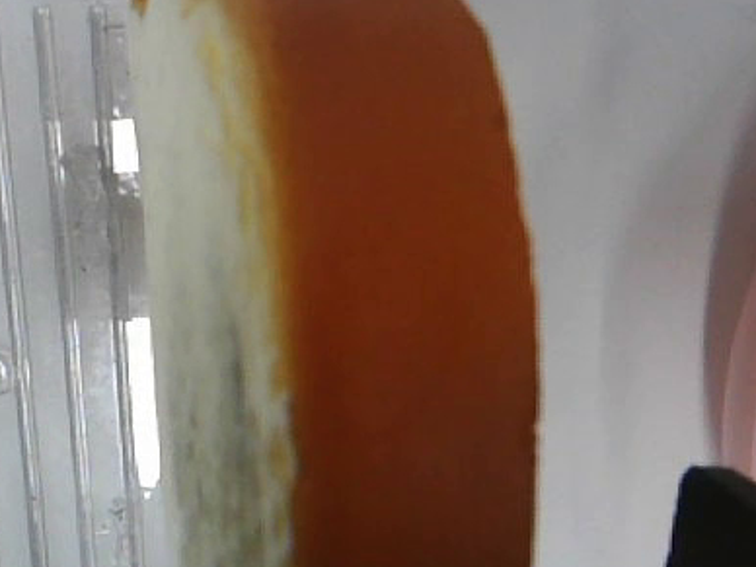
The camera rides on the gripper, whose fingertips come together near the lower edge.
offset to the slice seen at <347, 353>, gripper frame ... 0 centimeters right, then 4 centimeters up, then 4 centimeters back
